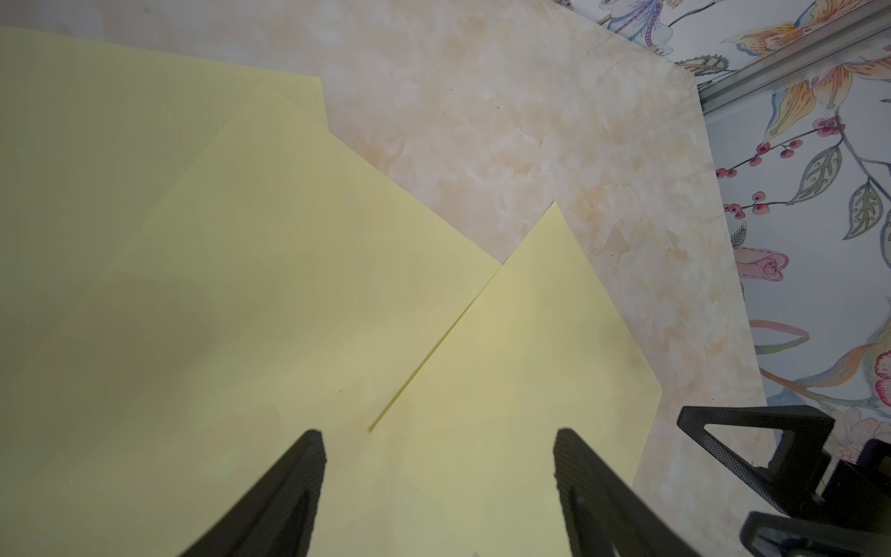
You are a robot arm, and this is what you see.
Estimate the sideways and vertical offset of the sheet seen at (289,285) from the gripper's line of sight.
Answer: 6.7 cm to the left, then 2.1 cm up.
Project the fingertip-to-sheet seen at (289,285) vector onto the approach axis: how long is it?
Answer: 5.8 cm.
